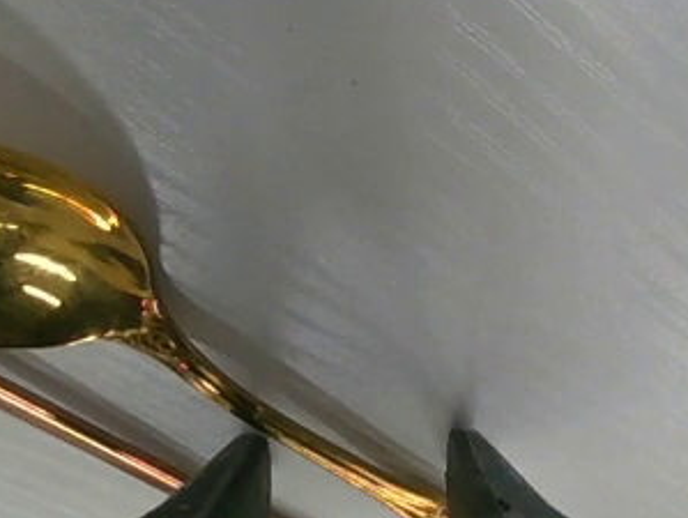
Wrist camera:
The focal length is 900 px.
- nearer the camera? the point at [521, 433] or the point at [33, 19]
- The point at [33, 19].
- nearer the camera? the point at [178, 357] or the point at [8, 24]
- The point at [8, 24].
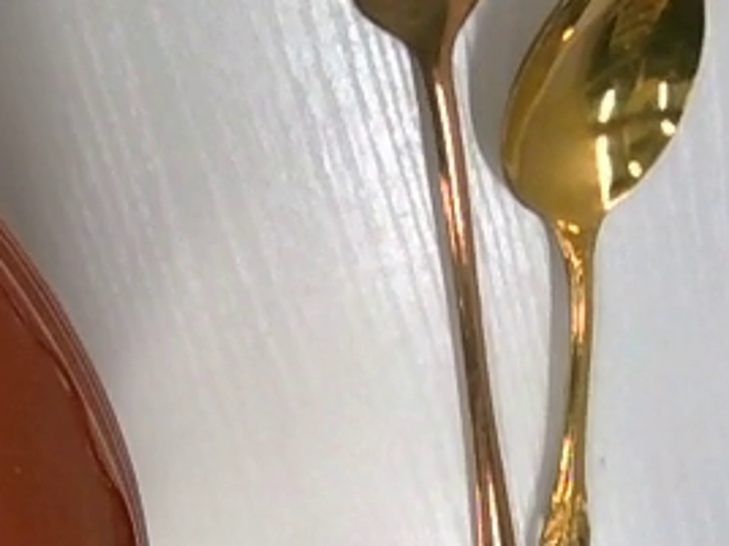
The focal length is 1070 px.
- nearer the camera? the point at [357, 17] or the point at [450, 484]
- The point at [357, 17].
